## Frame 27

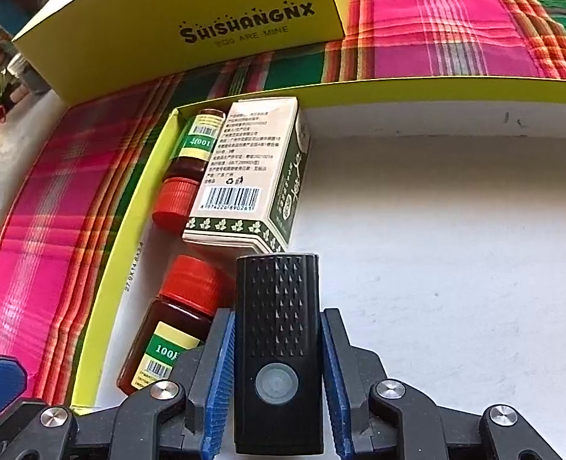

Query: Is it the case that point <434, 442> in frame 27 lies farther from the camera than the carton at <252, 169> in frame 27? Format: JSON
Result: {"value": false}
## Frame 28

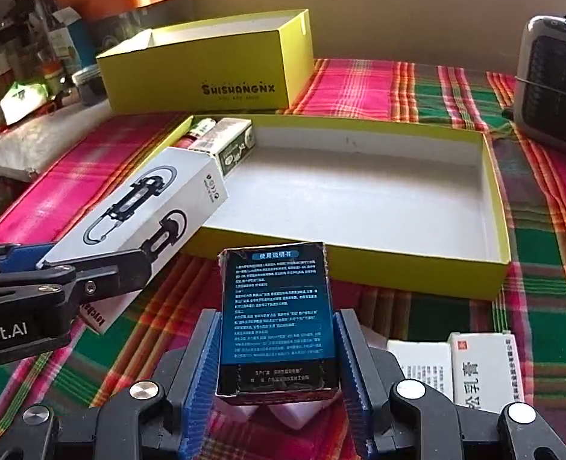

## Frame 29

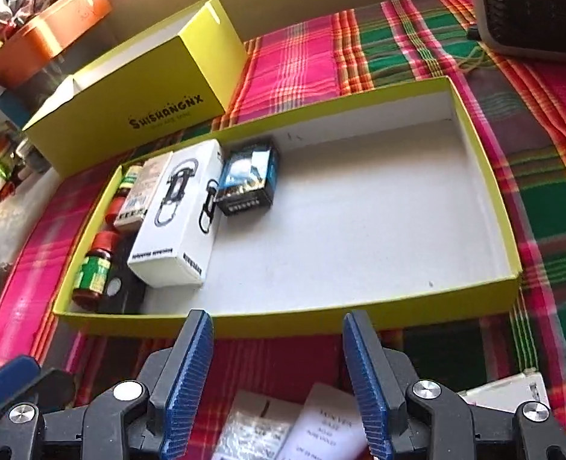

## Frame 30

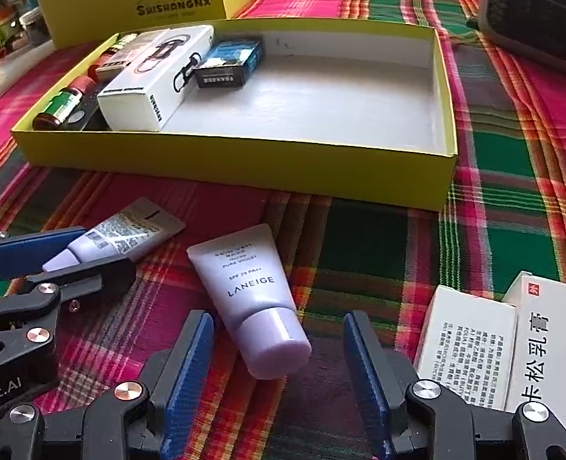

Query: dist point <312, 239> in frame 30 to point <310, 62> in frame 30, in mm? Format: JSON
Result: {"value_mm": 162}
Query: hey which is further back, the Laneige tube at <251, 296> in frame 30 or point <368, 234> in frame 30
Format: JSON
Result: {"value": "point <368, 234> in frame 30"}
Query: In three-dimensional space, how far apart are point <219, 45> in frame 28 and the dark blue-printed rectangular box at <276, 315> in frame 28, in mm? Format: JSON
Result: {"value_mm": 359}
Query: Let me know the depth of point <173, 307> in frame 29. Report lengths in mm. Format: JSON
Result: {"value_mm": 224}
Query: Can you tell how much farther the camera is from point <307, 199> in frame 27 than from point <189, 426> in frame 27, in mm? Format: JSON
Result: {"value_mm": 89}
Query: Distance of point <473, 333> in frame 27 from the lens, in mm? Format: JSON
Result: {"value_mm": 114}
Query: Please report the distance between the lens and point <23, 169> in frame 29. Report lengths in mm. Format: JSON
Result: {"value_mm": 561}
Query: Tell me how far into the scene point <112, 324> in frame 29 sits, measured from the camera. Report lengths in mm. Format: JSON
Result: {"value_mm": 208}
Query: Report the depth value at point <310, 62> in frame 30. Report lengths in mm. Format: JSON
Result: {"value_mm": 260}
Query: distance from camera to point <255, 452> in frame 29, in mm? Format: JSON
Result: {"value_mm": 141}
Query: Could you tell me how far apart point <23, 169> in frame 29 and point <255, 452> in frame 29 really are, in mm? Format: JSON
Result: {"value_mm": 662}
